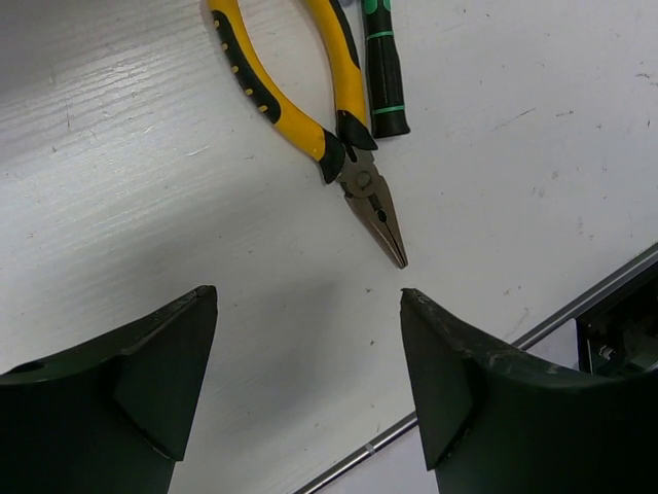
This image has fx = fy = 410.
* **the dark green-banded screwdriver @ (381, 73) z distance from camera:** 8in
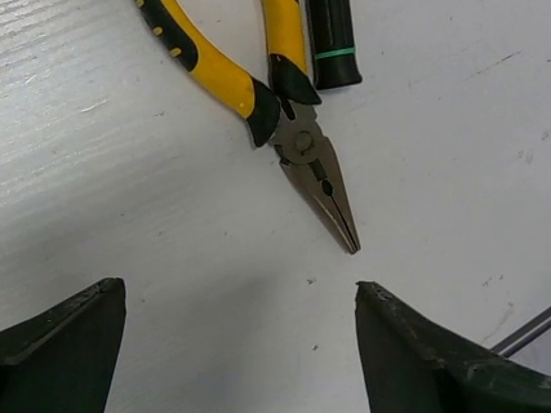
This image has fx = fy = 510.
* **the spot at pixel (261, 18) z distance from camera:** 8in
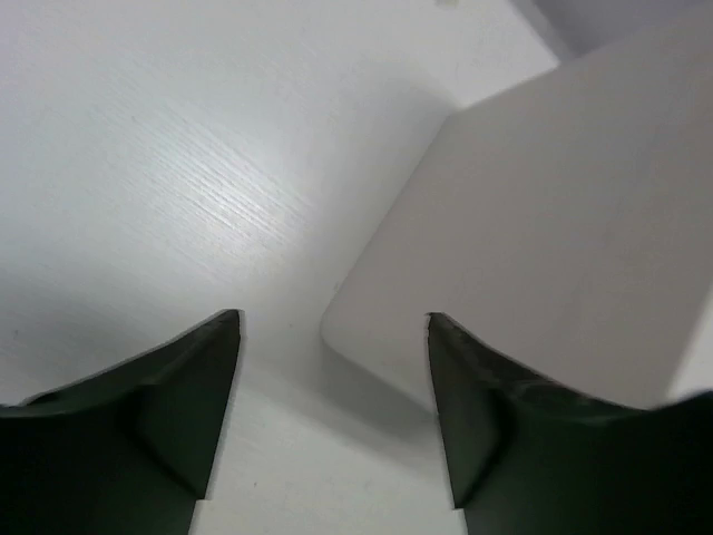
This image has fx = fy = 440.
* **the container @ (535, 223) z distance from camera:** 9in
